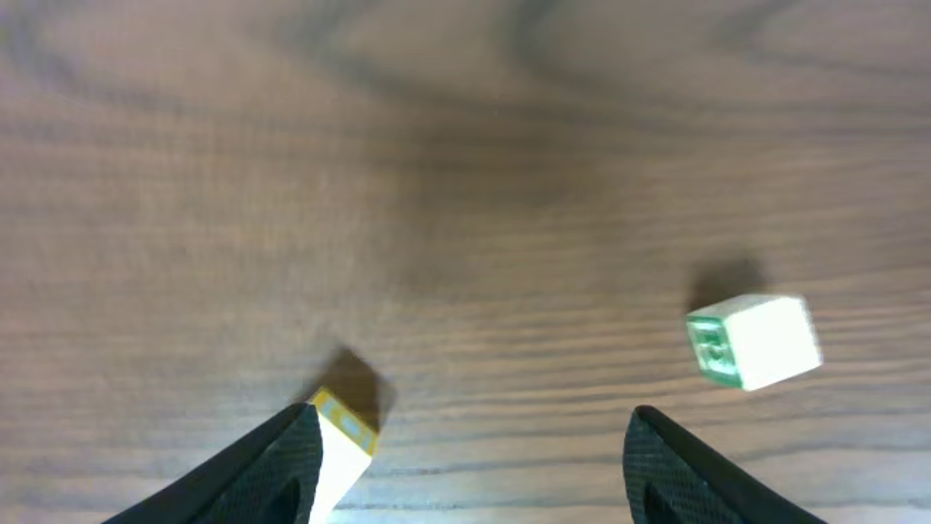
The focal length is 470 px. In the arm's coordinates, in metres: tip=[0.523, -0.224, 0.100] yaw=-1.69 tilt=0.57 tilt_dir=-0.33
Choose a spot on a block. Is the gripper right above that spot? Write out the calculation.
Block: pixel (351, 438)
Going straight down, the gripper lands at: (433, 369)
Offset right in the picture: about -0.030 m
Offset up in the picture: about -0.021 m
Picture right, in the arm's axes = (cos(yaw), sin(yaw)) = (cos(-1.69), sin(-1.69)) = (-0.119, -0.993)
Picture up, in the arm's axes = (-sin(yaw), cos(yaw)) = (0.993, -0.119)
Move = offset right * picture right + offset up * picture up = -0.030 * (-0.119, -0.993) + (-0.021) * (0.993, -0.119) = (-0.017, 0.032) m
New position = tip + move = (0.523, -0.224) + (-0.017, 0.032) = (0.506, -0.192) m
Distance to move = sqrt((-0.017)^2 + 0.032^2) = 0.036 m
Lined up (within 0.02 m)? 0.036 >= 0.02, so no
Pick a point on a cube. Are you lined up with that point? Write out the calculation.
Cube: pixel (751, 332)
Going straight down, the gripper lands at: (433, 369)
Offset right in the picture: about 0.121 m
Offset up in the picture: about 0.016 m
Picture right, in the arm's axes = (cos(yaw), sin(yaw)) = (cos(-1.69), sin(-1.69)) = (-0.119, -0.993)
Picture up, in the arm's axes = (-sin(yaw), cos(yaw)) = (0.993, -0.119)
Move = offset right * picture right + offset up * picture up = 0.121 * (-0.119, -0.993) + 0.016 * (0.993, -0.119) = (0.001, -0.122) m
New position = tip + move = (0.523, -0.224) + (0.001, -0.122) = (0.524, -0.346) m
Distance to move = sqrt(0.001^2 + (-0.122)^2) = 0.122 m
Lined up (within 0.02 m)? 0.122 >= 0.02, so no
